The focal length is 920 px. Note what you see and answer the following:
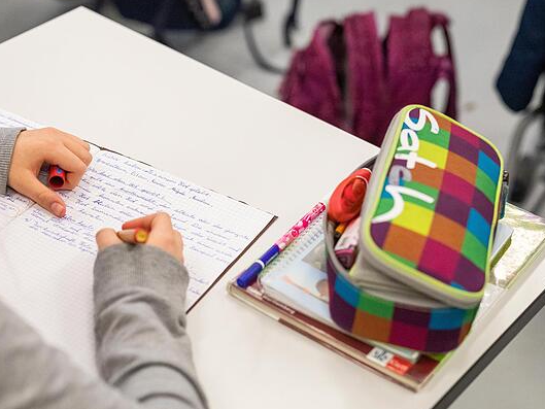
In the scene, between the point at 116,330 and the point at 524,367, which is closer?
the point at 116,330

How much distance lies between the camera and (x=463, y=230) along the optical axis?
2.81 feet

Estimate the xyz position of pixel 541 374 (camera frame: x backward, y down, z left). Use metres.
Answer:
(-1.70, 0.32, -0.50)

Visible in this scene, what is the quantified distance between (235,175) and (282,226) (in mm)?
105

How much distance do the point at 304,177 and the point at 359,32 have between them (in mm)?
646

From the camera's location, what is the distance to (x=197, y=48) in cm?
244

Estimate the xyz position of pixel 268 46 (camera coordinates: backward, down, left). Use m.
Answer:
(-2.46, -0.42, 0.01)

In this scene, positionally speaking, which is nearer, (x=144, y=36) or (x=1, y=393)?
(x=1, y=393)

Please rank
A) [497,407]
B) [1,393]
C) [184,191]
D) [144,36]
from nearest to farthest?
[1,393] → [184,191] → [144,36] → [497,407]

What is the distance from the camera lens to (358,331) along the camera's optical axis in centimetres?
86

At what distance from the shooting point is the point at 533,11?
1.55 m

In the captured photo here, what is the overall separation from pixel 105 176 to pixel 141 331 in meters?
0.30

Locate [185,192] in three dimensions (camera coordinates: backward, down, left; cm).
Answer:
(-105, -1, 10)

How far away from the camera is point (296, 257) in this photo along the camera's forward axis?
950mm

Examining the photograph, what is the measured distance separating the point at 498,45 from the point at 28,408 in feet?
6.75

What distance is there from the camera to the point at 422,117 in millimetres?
959

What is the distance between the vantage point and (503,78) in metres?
1.66

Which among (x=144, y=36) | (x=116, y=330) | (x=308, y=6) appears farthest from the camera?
(x=308, y=6)

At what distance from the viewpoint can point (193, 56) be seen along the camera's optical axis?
2420mm

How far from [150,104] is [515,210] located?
0.48 metres

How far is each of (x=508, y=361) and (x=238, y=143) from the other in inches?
33.1

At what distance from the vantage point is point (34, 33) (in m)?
1.31
